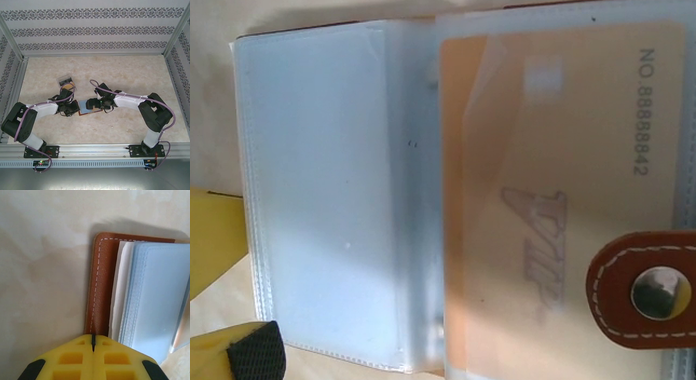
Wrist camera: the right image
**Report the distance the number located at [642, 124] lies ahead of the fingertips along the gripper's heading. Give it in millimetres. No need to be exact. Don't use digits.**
Eight millimetres

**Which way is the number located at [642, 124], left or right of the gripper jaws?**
Right

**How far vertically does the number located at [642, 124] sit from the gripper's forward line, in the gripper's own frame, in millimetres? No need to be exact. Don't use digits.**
Up by forty-seven millimetres

